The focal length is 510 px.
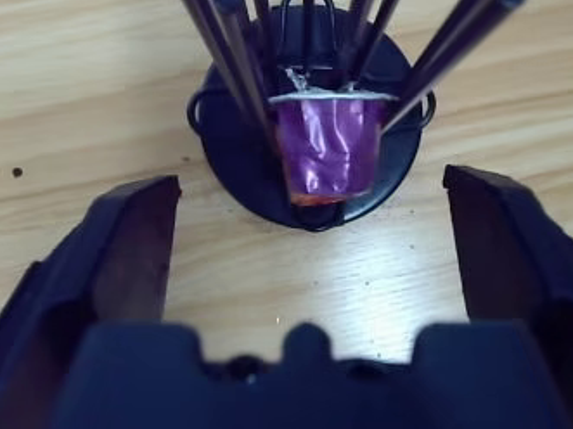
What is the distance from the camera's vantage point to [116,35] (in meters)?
0.260

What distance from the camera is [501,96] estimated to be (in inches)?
10.14

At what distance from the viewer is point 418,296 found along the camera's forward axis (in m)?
0.258

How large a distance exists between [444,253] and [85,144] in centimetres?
18.8

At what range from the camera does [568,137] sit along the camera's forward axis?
257 millimetres

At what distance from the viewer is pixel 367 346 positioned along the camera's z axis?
0.847ft

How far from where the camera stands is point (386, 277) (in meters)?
0.258

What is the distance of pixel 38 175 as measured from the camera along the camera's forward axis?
0.853 feet

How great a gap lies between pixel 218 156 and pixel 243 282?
6.4cm

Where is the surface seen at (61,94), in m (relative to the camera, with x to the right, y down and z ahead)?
(-0.112, -0.060, 0.260)

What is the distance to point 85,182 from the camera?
10.23 inches

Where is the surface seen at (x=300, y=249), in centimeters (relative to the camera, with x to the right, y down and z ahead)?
(0.7, 1.8, 25.9)

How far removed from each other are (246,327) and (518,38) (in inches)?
7.95

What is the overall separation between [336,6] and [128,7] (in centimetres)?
10.5
